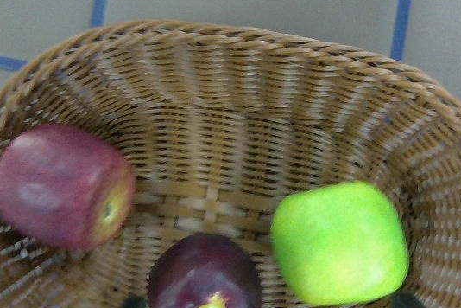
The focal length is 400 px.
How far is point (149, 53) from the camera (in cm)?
25.7
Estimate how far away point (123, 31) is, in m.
0.25
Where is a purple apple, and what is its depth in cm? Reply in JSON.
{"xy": [205, 290], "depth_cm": 23.2}
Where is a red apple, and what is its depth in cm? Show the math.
Position in the image: (63, 188)
Opposite edges: (40, 242), (86, 132)
Apparent span = √((86 − 40)² + (242 − 132)²) = 119 px
Real span ≈ 7.1 cm
Depth = focal length × real span / apparent span = 400 × 7.1 / 119 = 23.9 cm
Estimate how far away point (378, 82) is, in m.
0.26
